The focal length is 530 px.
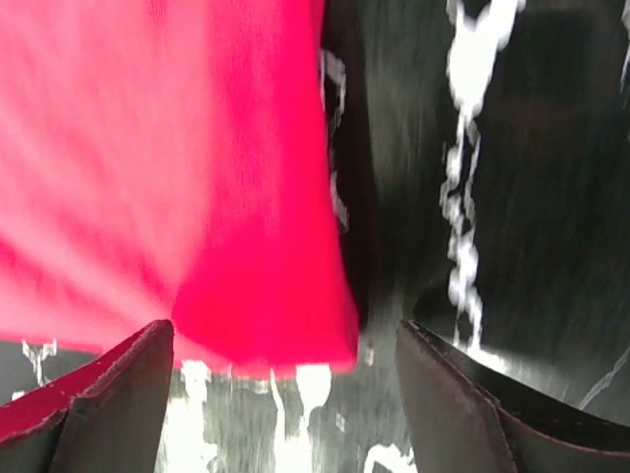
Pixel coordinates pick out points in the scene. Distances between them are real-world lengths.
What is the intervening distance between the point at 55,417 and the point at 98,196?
9.5 centimetres

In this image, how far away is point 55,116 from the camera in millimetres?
158

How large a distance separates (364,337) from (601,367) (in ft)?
0.212

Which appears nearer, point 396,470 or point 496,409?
point 496,409

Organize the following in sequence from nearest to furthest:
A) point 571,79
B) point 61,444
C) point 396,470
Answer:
point 61,444 → point 571,79 → point 396,470

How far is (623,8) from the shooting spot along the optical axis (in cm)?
11.8

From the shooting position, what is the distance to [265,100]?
131mm

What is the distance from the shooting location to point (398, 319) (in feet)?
0.517

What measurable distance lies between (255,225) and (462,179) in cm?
5.5

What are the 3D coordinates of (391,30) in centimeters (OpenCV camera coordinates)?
(1.9, -5.1, 13.5)

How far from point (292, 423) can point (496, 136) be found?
4.60 inches

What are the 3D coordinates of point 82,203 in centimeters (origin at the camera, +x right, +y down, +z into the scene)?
(-7.3, -1.0, 16.3)

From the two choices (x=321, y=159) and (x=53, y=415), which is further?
(x=321, y=159)

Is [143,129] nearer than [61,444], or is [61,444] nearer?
[61,444]

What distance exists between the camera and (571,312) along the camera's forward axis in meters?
0.140

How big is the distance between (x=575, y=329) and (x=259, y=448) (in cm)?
11.7

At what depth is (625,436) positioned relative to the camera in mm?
70

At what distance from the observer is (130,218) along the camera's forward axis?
0.157 metres

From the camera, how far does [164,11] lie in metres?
0.134

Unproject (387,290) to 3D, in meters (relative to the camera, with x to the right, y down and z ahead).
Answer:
(0.021, 0.016, 0.156)

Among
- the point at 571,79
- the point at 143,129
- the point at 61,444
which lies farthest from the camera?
the point at 143,129

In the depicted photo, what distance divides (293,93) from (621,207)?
0.083 meters

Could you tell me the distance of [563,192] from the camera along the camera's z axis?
0.132 m
